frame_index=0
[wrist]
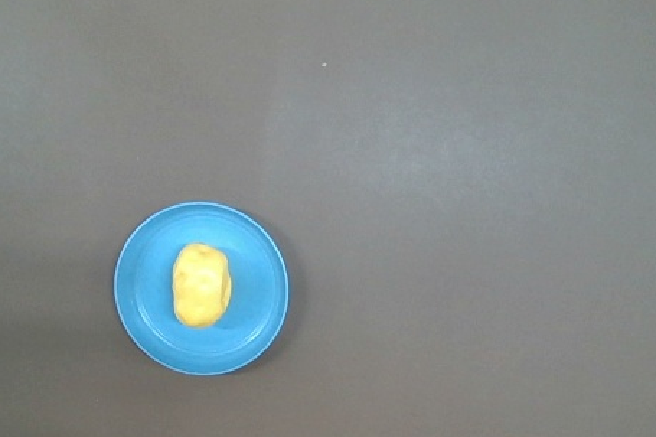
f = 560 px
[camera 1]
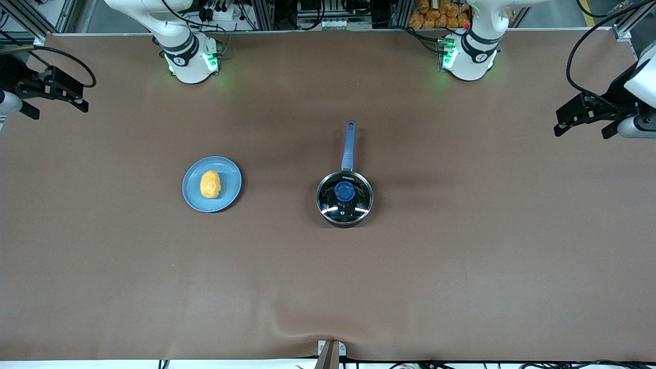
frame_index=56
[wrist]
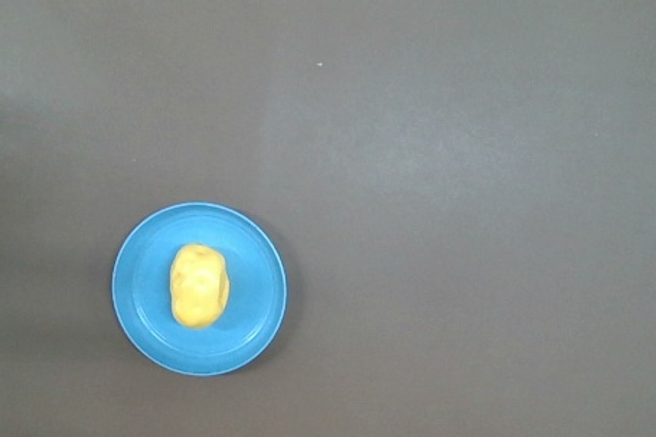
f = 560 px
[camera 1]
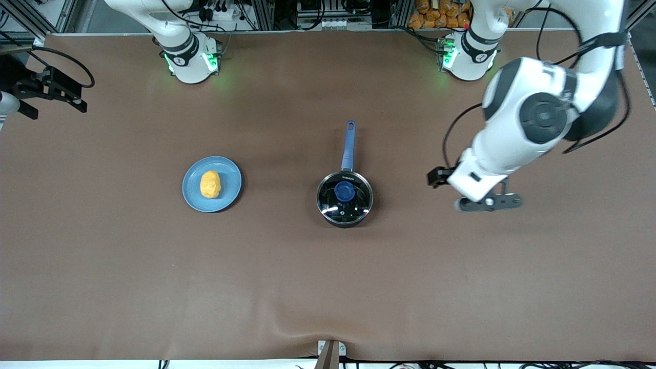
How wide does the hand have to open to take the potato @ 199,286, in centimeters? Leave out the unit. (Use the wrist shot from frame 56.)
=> 6.3
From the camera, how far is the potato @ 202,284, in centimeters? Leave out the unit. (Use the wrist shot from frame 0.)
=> 59.3
